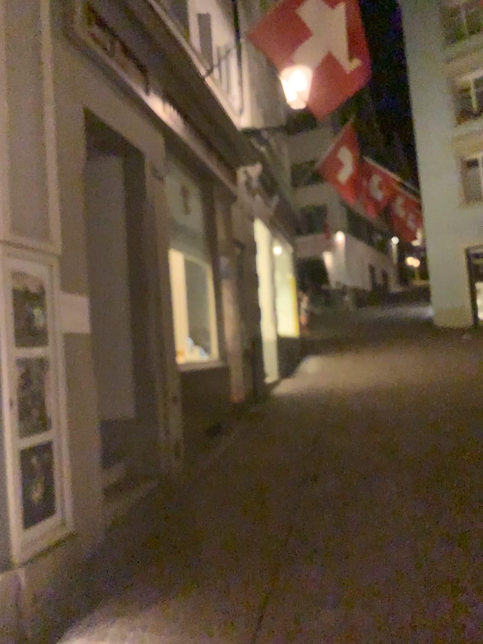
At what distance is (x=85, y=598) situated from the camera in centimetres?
301

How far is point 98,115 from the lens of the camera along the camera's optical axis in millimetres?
4488

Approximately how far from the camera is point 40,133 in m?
3.14

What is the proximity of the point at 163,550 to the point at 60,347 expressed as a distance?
1.50 metres

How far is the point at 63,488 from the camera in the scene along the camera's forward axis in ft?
10.3

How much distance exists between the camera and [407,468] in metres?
4.74

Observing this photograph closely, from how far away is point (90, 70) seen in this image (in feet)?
14.1

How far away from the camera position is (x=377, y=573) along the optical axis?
3088mm

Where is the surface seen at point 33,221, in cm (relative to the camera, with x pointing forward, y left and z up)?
(300, 114, 51)

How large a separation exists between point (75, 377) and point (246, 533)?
62.6 inches

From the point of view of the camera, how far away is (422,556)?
3.24 meters

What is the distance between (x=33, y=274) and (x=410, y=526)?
287 cm

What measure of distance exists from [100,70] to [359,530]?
13.4 feet

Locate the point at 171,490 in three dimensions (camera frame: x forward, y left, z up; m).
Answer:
(4.66, 0.59, -1.50)

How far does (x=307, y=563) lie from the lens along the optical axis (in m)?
3.28

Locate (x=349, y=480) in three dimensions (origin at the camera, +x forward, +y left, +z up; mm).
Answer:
(4629, -925, -1402)

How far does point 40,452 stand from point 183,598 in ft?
3.66

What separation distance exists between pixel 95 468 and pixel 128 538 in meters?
0.53
